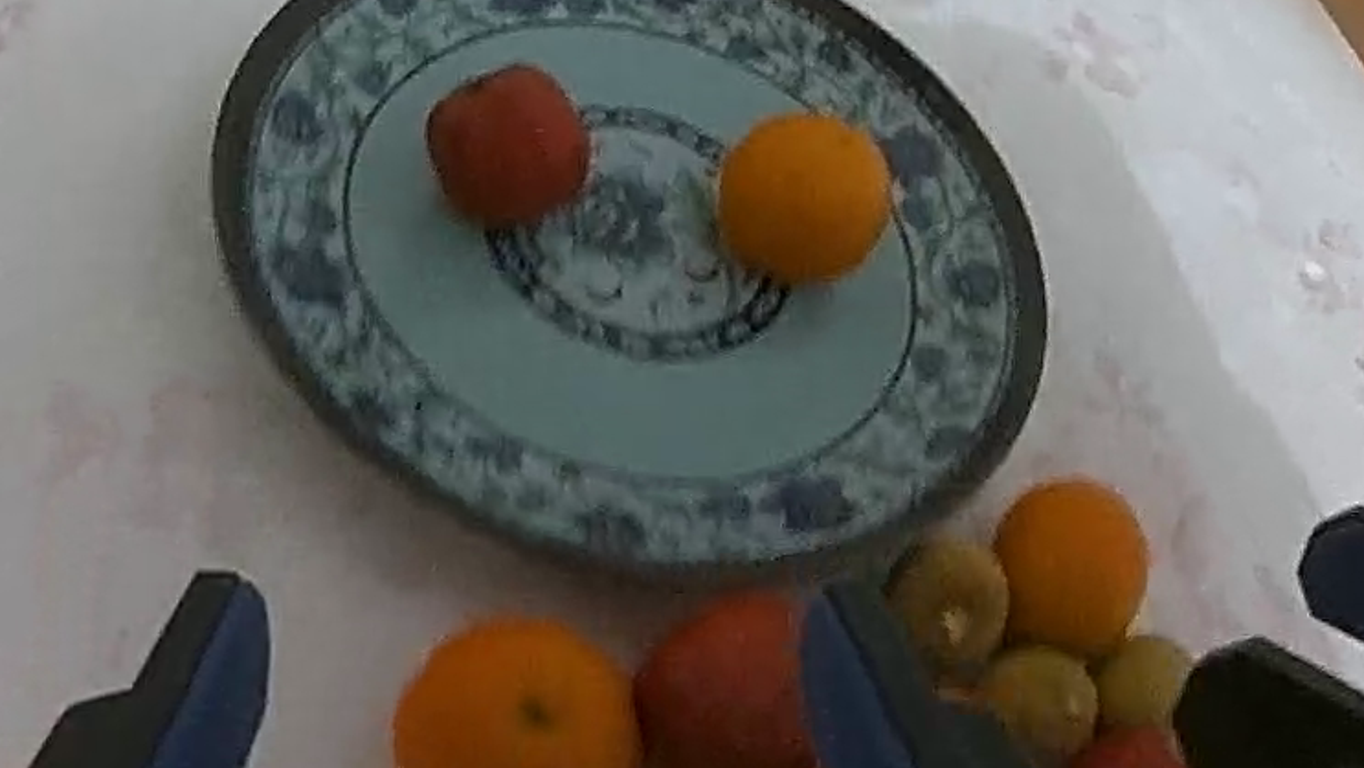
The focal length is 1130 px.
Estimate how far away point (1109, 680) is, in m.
0.179
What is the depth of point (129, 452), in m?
0.189
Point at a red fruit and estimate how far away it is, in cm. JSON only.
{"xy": [505, 136], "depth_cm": 21.0}
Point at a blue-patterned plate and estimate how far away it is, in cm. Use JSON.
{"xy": [588, 384], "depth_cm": 21.1}
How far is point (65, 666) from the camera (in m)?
0.165
